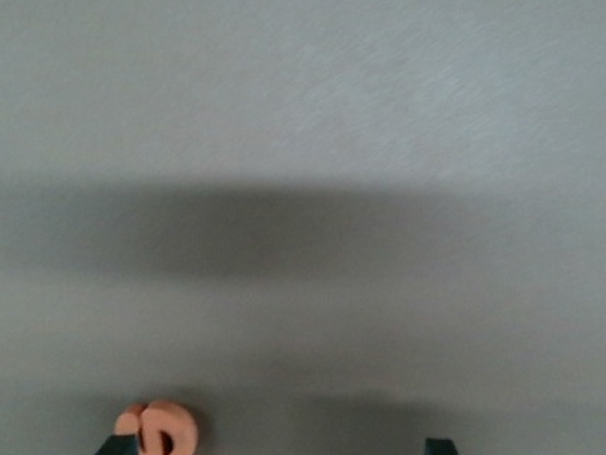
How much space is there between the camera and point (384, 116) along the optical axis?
183 mm

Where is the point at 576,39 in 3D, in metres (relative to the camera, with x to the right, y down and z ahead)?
(0.084, -0.057, 0.176)

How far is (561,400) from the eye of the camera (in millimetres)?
187

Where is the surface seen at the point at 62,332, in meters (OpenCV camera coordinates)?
(-0.081, 0.036, 0.198)

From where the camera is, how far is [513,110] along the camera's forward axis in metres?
0.18

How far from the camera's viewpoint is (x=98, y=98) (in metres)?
0.19

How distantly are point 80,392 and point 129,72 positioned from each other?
0.11m

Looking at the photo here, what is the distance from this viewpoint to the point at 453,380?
189mm

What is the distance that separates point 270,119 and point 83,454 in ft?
0.43

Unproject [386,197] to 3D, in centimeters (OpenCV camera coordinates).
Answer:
(2.7, -0.9, 18.5)

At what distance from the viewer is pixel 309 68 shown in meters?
0.18

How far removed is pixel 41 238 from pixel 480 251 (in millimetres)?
144

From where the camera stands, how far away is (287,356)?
0.19m

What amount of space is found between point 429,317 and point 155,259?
92mm

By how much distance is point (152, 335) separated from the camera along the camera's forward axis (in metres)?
0.20

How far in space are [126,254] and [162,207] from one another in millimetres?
20

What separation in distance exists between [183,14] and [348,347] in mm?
118

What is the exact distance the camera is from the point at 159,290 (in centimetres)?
19.4
